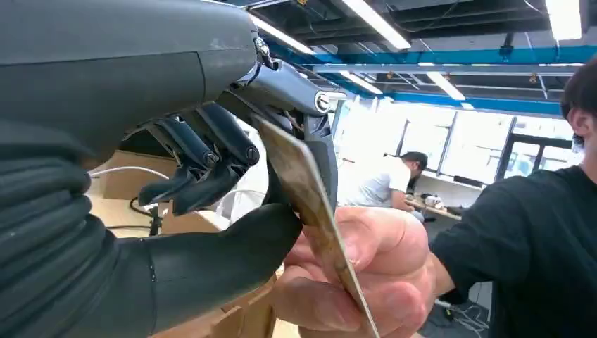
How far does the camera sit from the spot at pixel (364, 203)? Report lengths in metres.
About 1.984 metres.
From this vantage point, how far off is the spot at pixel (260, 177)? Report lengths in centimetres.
About 46.1 centimetres.
